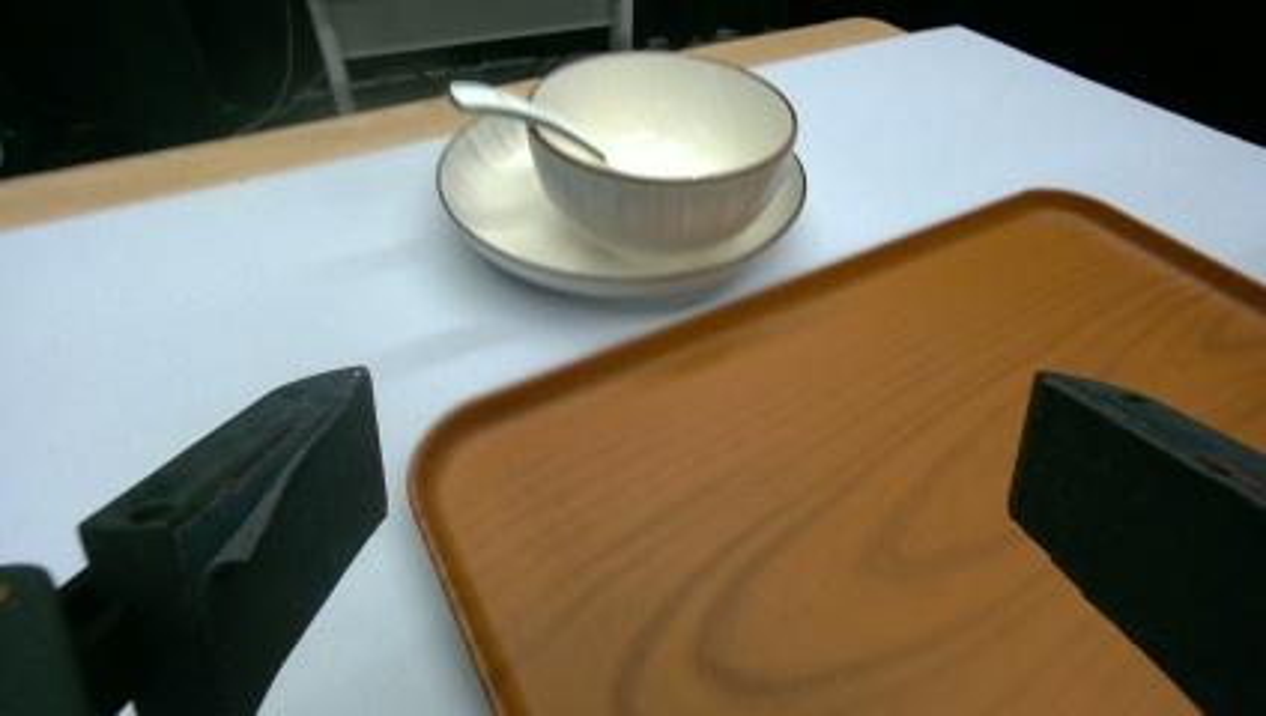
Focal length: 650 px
(1) Would a ruler show the bowl as wider than 20 centimetres? Return a boolean.
Solution: false
(2) depth from camera for the bowl
Spell it out.
Solution: thirty-one centimetres
(3) Which is nearest the camera out of the spoon and the tray?
Solution: the tray
(4) Measure the bowl at (688, 120) to the spoon at (476, 96), straight line. Spell it out.
Solution: eleven centimetres
